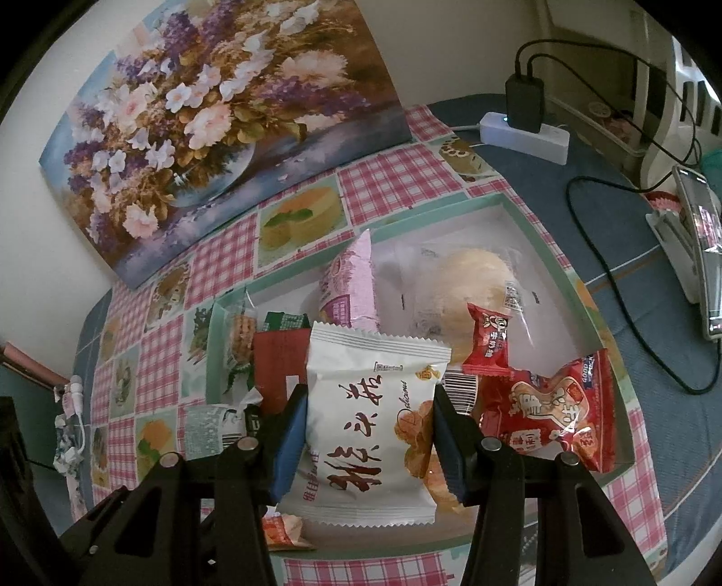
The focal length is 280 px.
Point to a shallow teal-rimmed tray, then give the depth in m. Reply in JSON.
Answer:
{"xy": [558, 279], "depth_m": 0.162}

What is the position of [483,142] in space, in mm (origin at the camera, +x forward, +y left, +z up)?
(277, -150, 223)

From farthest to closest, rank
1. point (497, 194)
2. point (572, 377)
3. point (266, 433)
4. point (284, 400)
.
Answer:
1. point (497, 194)
2. point (284, 400)
3. point (572, 377)
4. point (266, 433)

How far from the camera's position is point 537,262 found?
0.180 metres

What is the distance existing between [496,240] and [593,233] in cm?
10.7

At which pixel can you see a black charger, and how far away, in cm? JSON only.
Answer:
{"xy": [524, 126], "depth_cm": 22.5}

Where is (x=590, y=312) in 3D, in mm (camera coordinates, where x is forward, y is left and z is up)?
(161, -172, 4)

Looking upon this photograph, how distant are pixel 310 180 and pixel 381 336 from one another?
306mm

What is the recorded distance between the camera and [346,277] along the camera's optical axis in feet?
0.609

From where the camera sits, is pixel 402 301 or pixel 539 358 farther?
pixel 402 301

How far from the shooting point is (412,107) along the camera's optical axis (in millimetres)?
357

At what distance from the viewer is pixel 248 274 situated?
29.6cm

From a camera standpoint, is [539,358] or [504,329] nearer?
[504,329]

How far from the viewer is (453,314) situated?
6.26 inches

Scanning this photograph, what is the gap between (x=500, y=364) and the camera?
0.451ft

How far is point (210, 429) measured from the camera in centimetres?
12.5

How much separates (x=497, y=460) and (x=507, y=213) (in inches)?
8.13

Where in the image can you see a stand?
[681,260]

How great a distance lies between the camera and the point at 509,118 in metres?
0.229

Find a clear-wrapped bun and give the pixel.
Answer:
(469, 280)

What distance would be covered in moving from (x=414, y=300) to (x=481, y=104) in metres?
0.386
